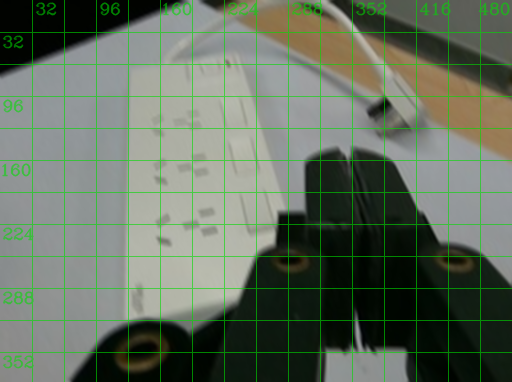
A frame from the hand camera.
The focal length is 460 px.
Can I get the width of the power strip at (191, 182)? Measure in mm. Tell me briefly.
About 86 millimeters, judging by the image.

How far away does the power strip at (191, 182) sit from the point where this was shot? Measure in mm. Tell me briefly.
Somewhere near 259 millimeters.

